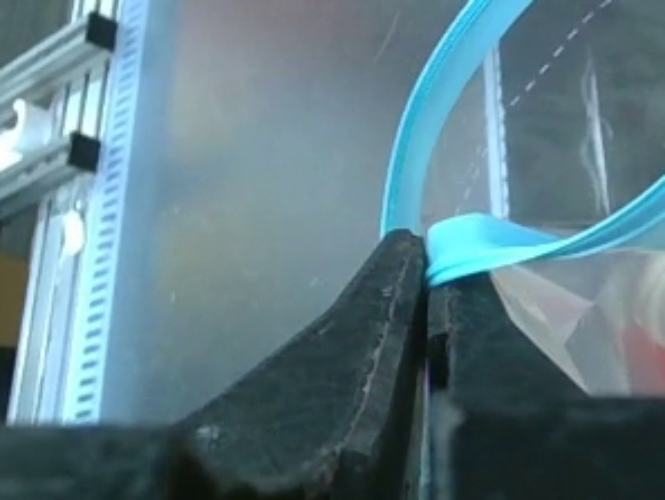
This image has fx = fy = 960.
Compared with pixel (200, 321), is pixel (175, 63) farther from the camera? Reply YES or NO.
YES
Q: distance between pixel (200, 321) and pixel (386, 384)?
Between pixel (200, 321) and pixel (386, 384), the distance is 54.4 cm.
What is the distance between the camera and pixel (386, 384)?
Relative to the camera, pixel (386, 384) sits at a depth of 9.5 cm.
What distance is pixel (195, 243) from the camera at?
Pixel (195, 243) sits 65.9 cm from the camera.
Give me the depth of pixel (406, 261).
Pixel (406, 261) is at a depth of 13.7 cm.
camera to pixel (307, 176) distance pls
The image puts pixel (307, 176) at a depth of 58.8 cm.
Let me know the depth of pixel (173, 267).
Pixel (173, 267) has a depth from the camera of 67.0 cm.
